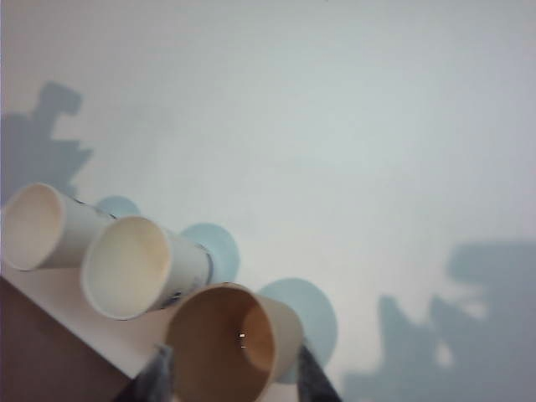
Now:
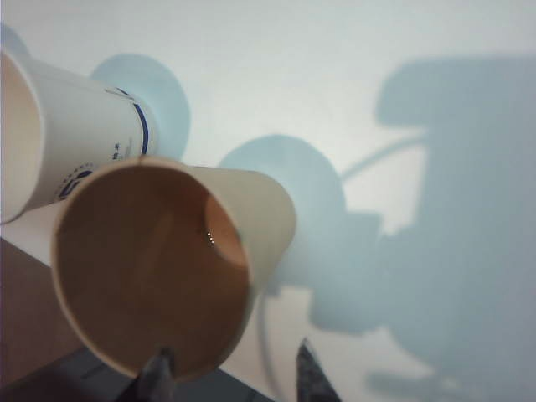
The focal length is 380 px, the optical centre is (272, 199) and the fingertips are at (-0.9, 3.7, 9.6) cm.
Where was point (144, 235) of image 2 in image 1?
[207, 334]
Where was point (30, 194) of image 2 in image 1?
[152, 302]
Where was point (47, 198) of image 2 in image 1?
[157, 306]
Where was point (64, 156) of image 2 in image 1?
[173, 281]
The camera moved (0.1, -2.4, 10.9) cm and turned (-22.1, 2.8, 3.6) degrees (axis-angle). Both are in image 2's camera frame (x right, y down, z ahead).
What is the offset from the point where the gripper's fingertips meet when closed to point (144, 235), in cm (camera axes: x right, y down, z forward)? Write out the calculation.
In image 1: (207, 334)
Lens distortion: small
Without the rotation = (207, 334) rotated by (22.1, -2.8, -3.6) degrees = (196, 187)
Shift in x = 196 - 144 = 52 px
Pixels from centre = 196 - 272 = -76 px
Depth = (focal length × move right - pixels from centre × move ahead) / shift = (380 × 0.1 - (-76) × 10.9) / 52 = (38 - (-828.4)) / 52 = 866.4 / 52 = 16.7 cm
Right of the camera = (x - centre x) × depth / focal length = (144 - 272) × 16.7 / 380 = -5.6 cm
Down from the camera = (y - centre y) × depth / focal length = (235 - 199) × 16.7 / 380 = 1.6 cm
Offset = (right, down, depth) - fingertips = (-5.6, 1.6, 16.7) - (-0.9, 3.7, 9.6) = (-4.7, -2.1, 7.1) cm
Between the fingers? no
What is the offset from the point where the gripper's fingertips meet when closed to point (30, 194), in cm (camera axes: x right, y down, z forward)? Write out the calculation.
In image 1: (152, 302)
Lens distortion: small
Without the rotation = (152, 302) rotated by (22.1, -2.8, -3.6) degrees = (137, 161)
Shift in x = 137 - 30 = 107 px
Pixels from centre = 137 - 272 = -135 px
Depth = (focal length × move right - pixels from centre × move ahead) / shift = (380 × 0.1 - (-135) × 10.9) / 107 = (38 - (-1471.5)) / 107 = 1509.5 / 107 = 14.1 cm
Right of the camera = (x - centre x) × depth / focal length = (30 - 272) × 14.1 / 380 = -9.0 cm
Down from the camera = (y - centre y) × depth / focal length = (194 - 199) × 14.1 / 380 = -0.2 cm
Offset = (right, down, depth) - fingertips = (-9.0, -0.2, 14.1) - (-0.9, 3.7, 9.6) = (-8.1, -3.9, 4.5) cm
Between the fingers? no
